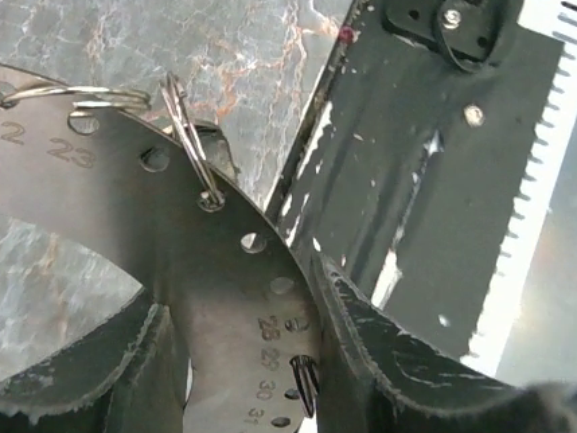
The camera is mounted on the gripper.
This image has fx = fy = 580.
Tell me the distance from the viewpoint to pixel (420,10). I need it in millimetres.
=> 321
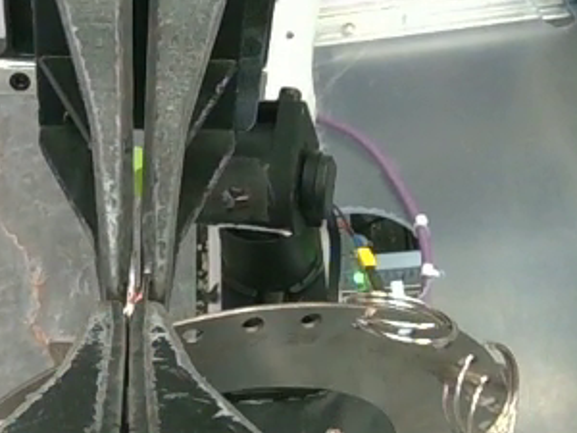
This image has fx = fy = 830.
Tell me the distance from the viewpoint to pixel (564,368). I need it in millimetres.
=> 515
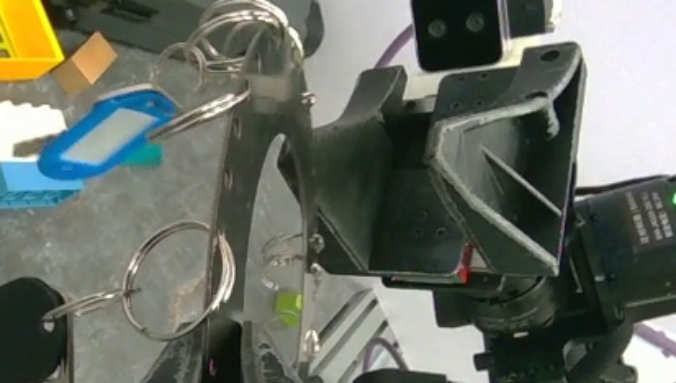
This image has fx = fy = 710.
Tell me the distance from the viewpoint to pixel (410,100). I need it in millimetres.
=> 338
